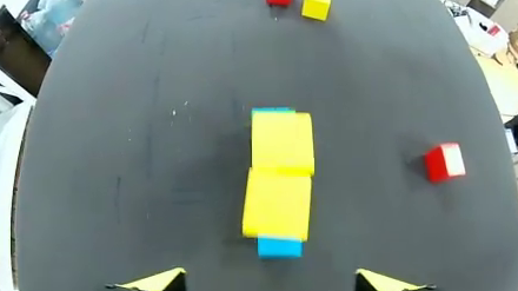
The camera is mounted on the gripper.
1. depth from camera for the gripped yellow cube at (283, 134)
Give it in centimetres.
12.4 centimetres from the camera.
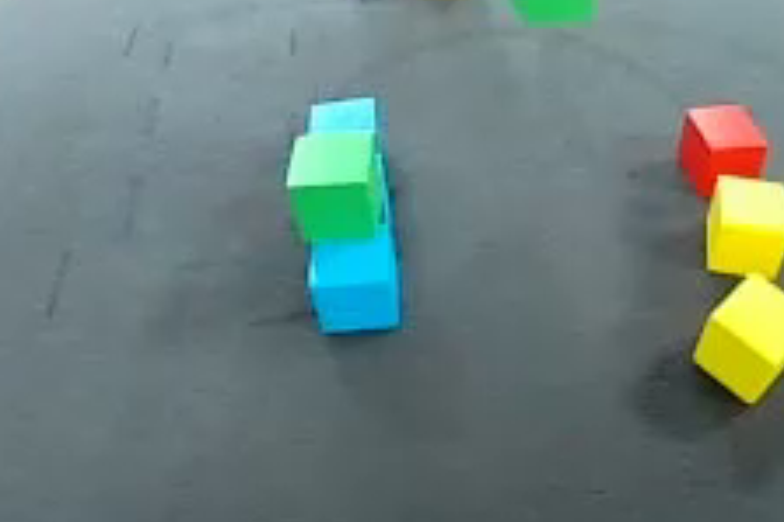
2. depth from camera for the green cube at (334, 176)
Give it in centimetres.
25.8 centimetres from the camera.
